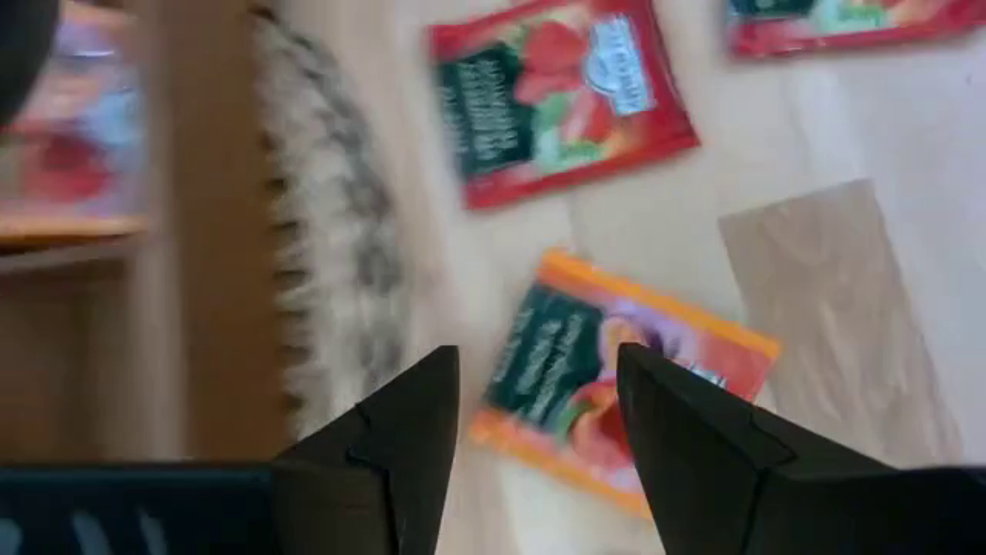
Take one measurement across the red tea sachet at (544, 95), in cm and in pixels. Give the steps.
Actual size ≈ 7.3 cm
Endpoints: (445, 121), (667, 64)
Size in pixels = √((667 - 445)² + (121 - 64)²) = 229 px
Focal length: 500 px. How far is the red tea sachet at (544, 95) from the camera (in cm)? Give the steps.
Distance from the camera = focal length · actual size / size in pixels = 500 · 7.3 / 229 = 15.9 cm
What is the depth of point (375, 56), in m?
0.173
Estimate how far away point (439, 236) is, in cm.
16.6
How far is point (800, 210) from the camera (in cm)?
15.1
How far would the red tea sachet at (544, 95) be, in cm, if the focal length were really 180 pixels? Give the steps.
Distance from the camera = focal length · actual size / size in pixels = 180 · 7.3 / 229 = 5.7 cm
